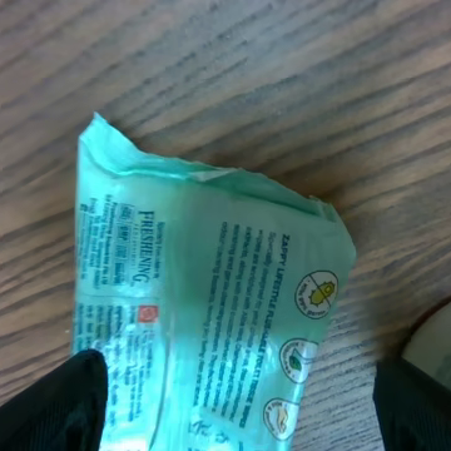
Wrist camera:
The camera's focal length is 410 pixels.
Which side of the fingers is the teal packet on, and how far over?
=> left 0.007 m
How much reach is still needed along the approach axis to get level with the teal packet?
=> ~0.016 m
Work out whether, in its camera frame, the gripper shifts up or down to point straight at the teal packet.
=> up
